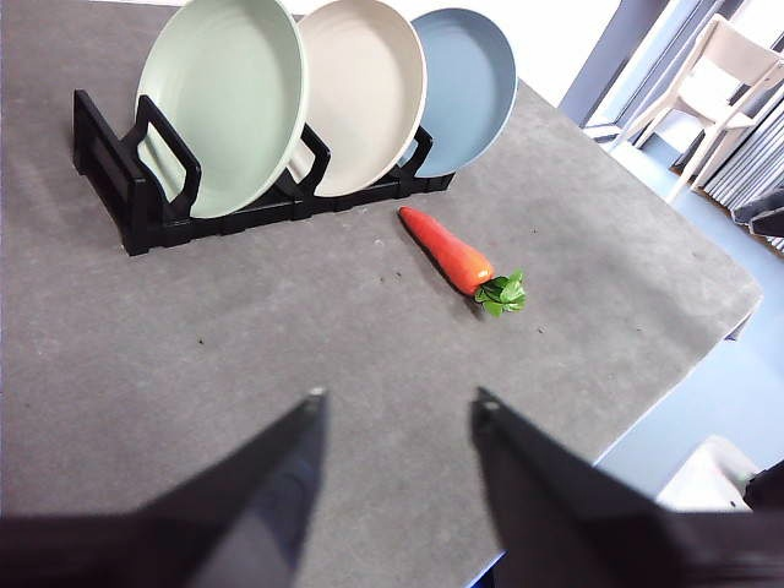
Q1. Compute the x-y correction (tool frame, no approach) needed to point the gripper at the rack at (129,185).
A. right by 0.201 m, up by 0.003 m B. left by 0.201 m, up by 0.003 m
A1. B

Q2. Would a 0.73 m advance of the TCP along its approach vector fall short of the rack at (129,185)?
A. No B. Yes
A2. A

